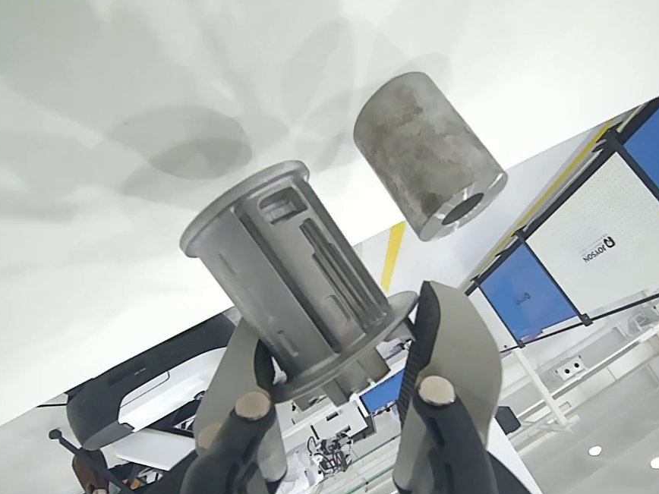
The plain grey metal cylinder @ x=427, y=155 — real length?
about 6.1 centimetres
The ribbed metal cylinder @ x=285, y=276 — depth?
about 9.4 centimetres
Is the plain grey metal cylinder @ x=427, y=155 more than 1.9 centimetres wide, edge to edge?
yes
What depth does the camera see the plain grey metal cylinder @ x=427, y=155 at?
about 12.8 centimetres
